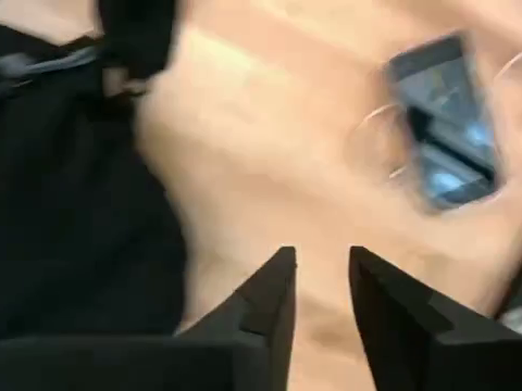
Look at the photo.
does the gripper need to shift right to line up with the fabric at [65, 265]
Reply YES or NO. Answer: NO
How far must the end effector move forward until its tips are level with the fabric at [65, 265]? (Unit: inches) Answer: 3.1 inches.
